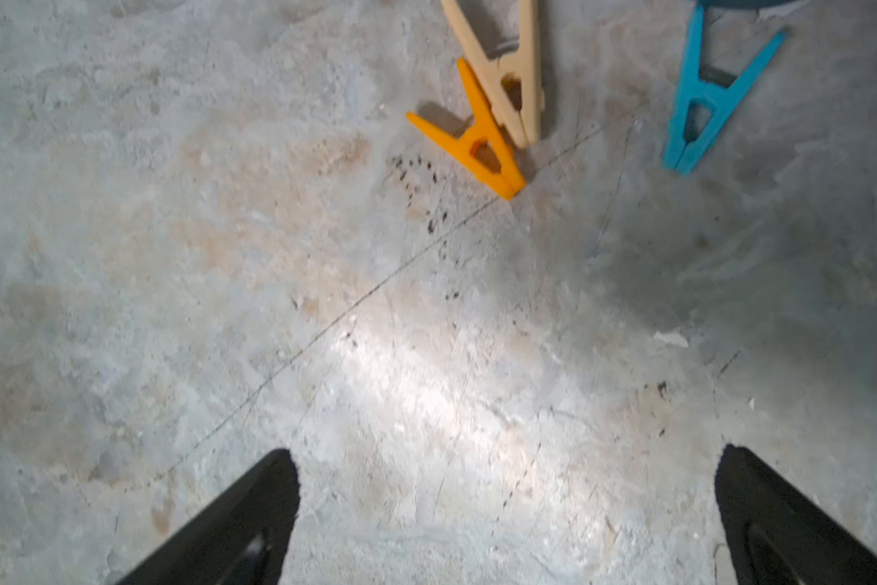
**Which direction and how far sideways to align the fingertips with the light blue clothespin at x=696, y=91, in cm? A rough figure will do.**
Right 6 centimetres

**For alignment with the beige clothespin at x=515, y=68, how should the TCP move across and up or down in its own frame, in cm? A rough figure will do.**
Right 1 centimetre, up 7 centimetres

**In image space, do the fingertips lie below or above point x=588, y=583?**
Above

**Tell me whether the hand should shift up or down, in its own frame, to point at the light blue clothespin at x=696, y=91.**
Up

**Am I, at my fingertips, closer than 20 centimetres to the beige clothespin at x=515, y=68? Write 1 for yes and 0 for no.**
1

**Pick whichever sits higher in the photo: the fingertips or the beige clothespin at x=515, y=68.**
The beige clothespin at x=515, y=68

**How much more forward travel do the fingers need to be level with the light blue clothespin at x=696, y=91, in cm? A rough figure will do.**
Approximately 8 centimetres

